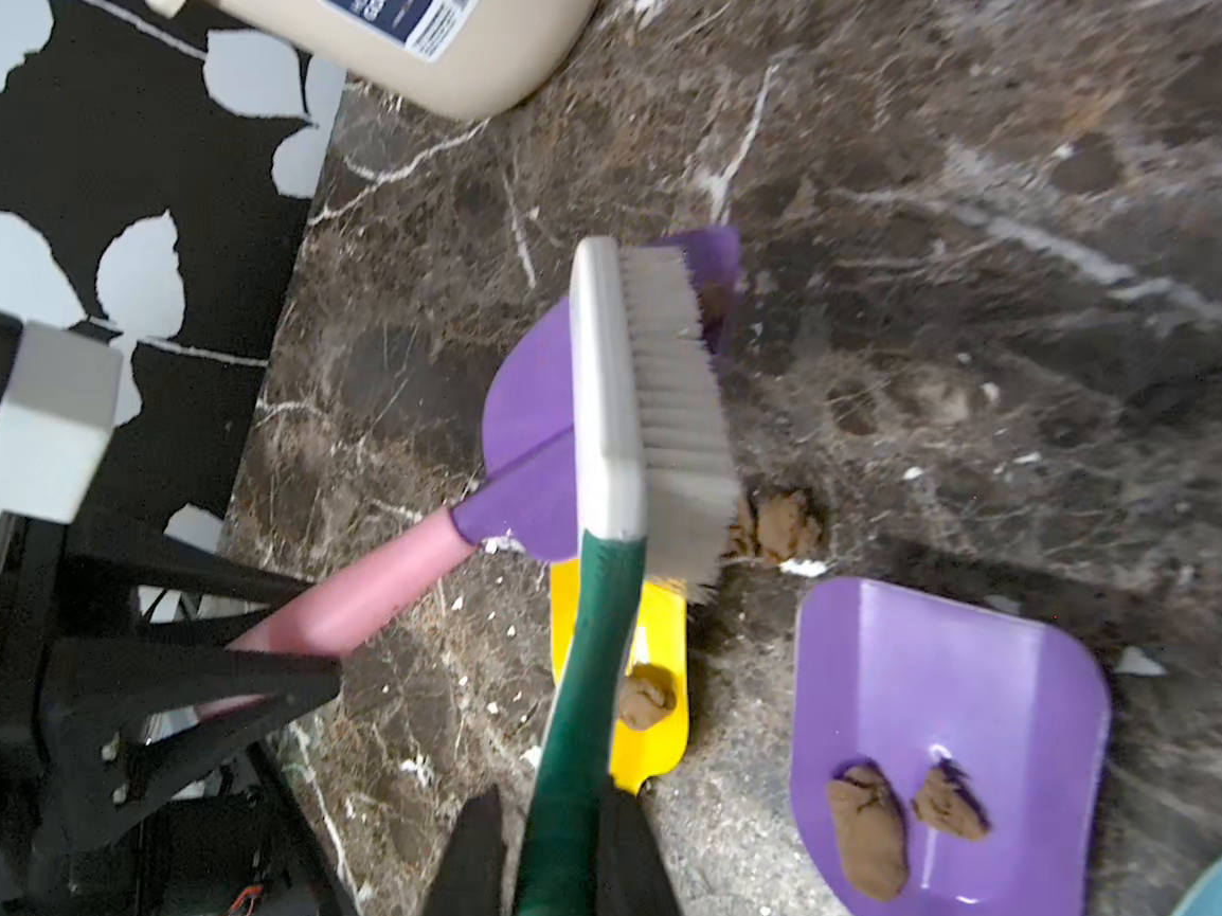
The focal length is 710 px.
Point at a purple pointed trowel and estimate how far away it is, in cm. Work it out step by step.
Pixel: (929, 678)
Endpoints: (792, 803), (1092, 815)
Span in the image = √((1092 − 792)² + (815 − 803)²) = 300 px
Actual span ≈ 7.2 cm
Distance = focal length × actual span / span in the image = 710 × 7.2 / 300 = 17.0 cm
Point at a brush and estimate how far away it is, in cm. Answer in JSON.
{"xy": [653, 470], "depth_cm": 12.3}
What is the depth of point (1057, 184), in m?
0.20
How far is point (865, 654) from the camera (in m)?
0.19
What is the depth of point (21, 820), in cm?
17.7
